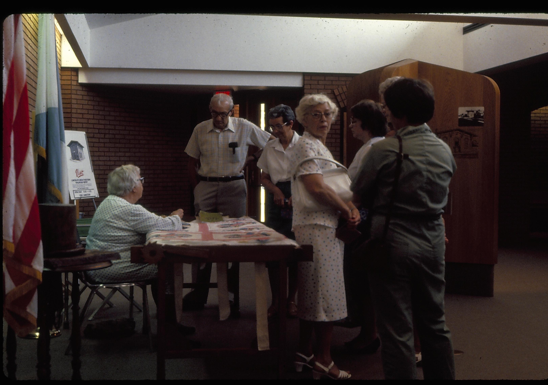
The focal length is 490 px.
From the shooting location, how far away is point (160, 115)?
10125 millimetres

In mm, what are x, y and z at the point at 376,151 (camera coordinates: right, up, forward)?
(434, 172, 2053)

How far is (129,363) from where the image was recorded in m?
3.06

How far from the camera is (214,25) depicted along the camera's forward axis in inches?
321

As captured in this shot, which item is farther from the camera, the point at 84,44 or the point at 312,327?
the point at 84,44

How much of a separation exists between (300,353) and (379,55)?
6.72m

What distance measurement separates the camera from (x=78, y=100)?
28.1 feet

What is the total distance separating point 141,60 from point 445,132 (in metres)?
5.24

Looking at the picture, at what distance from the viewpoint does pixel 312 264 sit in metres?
2.70

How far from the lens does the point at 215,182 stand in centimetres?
427

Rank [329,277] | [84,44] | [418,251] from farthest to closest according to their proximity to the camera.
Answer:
1. [84,44]
2. [329,277]
3. [418,251]

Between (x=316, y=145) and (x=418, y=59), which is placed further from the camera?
(x=418, y=59)

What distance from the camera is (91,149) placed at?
29.4ft

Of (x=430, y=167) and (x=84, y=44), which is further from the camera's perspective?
(x=84, y=44)

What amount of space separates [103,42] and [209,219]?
549 cm

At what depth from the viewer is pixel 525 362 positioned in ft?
10.2

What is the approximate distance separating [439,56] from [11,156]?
773 cm

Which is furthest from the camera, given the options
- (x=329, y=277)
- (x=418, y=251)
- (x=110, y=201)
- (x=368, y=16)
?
(x=368, y=16)

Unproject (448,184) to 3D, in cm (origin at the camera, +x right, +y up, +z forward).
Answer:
(78, 4, 216)

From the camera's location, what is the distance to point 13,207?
2293 millimetres

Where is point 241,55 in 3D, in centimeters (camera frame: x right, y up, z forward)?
(-55, 231, 823)

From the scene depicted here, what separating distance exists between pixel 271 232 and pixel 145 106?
7645 millimetres

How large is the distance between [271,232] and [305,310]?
51cm
